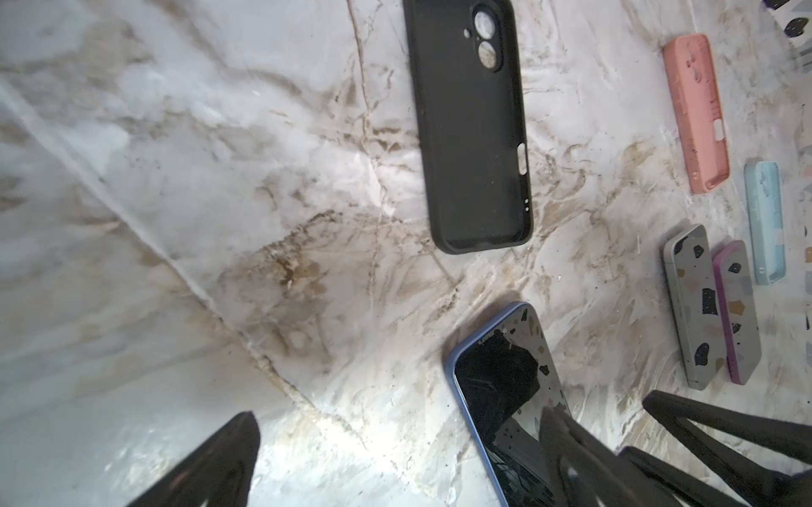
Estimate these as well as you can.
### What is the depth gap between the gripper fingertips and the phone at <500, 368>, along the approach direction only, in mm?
65

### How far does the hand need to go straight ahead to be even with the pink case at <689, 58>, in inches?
11.4

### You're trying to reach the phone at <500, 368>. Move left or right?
right

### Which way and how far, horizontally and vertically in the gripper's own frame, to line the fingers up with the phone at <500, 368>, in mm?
right 61 and down 40

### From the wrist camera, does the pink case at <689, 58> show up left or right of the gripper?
right

